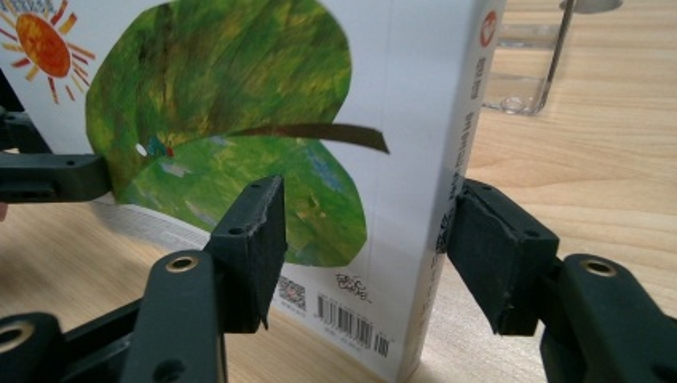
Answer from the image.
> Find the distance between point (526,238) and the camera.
~68 millimetres
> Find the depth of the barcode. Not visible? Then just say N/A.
~113 millimetres
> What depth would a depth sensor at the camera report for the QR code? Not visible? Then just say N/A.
~136 millimetres
